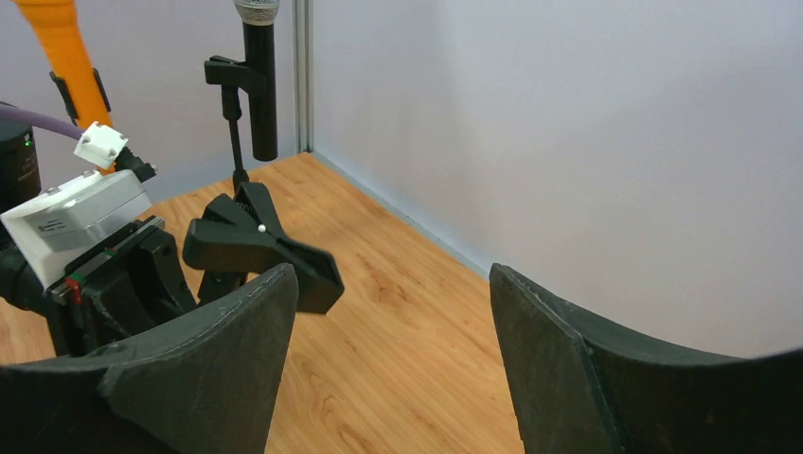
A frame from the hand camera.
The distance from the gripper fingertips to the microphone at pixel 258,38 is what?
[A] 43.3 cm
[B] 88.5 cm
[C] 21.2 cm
A
